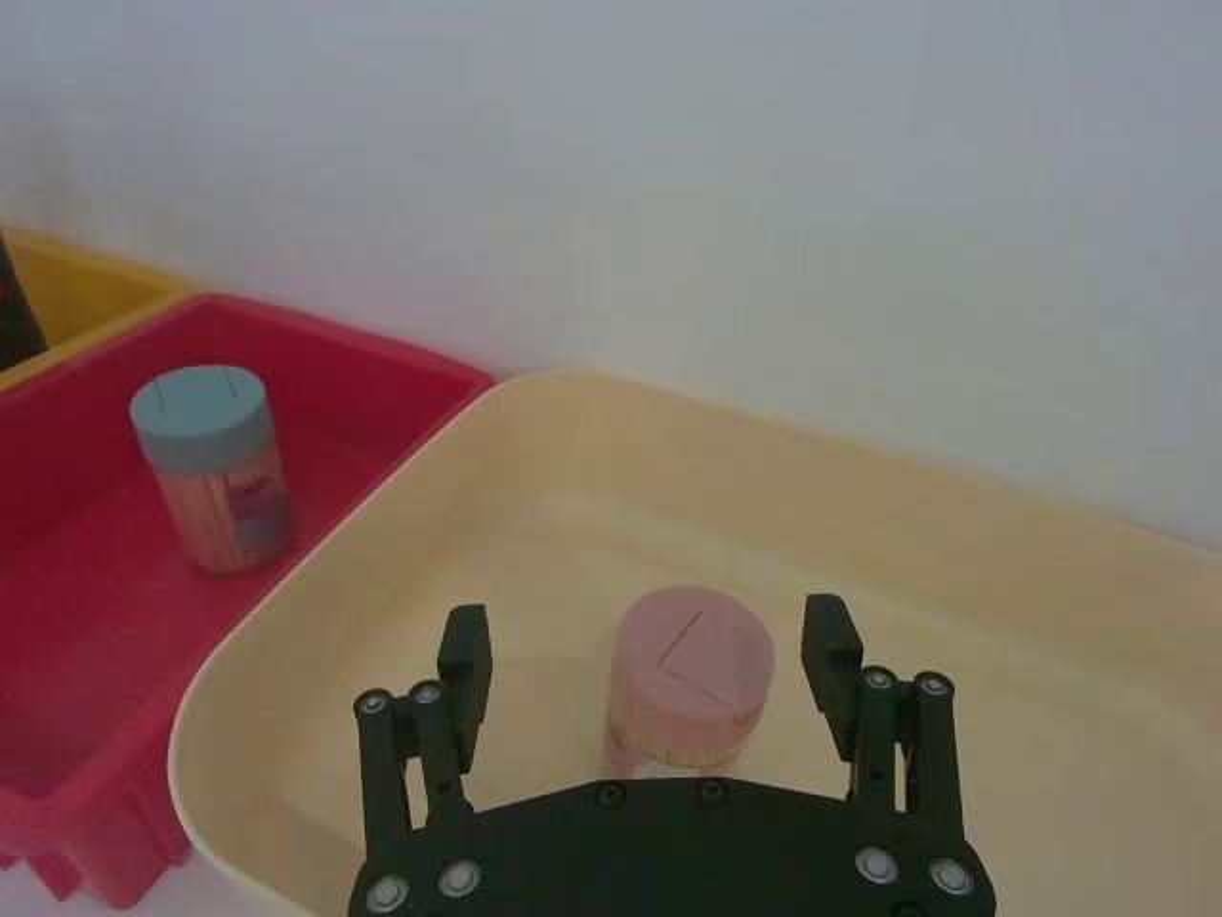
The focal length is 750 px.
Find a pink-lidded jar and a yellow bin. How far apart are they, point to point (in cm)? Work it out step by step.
Pink-lidded jar: pixel (694, 663), depth: about 22.1 cm
Yellow bin: pixel (86, 295), depth: about 40.9 cm
Offset across the image: about 34.8 cm
Depth offset = 40.9 - 22.1 = 18.8 cm
Distance = sqrt(offset across the image^2 + depth offset^2) = sqrt(34.8^2 + 18.8^2) = 39.6 cm
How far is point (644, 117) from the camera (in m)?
0.283
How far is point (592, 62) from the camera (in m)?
0.278
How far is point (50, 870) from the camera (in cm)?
21.5
